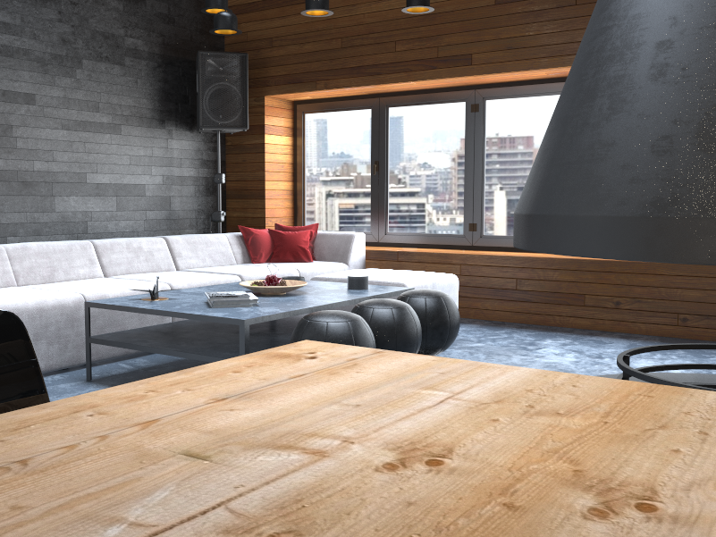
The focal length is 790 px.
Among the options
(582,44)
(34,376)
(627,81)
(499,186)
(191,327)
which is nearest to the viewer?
(34,376)

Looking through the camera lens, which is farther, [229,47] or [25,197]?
[229,47]

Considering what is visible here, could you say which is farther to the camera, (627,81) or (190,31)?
(190,31)

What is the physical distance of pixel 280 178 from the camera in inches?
307

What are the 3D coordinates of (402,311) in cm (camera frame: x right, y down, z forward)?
(22, 21, 398)

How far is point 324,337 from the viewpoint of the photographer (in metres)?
3.47

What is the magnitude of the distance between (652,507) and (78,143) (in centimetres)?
634

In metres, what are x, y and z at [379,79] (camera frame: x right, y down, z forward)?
(0.18, -1.63, 6.84)

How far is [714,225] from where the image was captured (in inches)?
58.8

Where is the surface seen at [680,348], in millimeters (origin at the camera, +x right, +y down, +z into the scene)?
(928, 229, 2325)

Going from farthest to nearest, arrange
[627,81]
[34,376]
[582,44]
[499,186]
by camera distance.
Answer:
[499,186], [582,44], [627,81], [34,376]

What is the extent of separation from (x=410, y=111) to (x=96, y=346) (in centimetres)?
384

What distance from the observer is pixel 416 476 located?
71 centimetres

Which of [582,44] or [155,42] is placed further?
[155,42]

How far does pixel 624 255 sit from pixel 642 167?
180 millimetres

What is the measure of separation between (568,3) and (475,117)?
50.0 inches

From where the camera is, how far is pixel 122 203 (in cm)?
677

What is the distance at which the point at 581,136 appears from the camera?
1.78 m

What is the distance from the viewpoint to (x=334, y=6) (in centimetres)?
703

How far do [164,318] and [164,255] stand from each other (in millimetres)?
1039

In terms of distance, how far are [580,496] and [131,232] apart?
659 centimetres

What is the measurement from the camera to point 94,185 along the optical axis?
21.4 ft

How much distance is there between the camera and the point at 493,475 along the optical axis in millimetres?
719
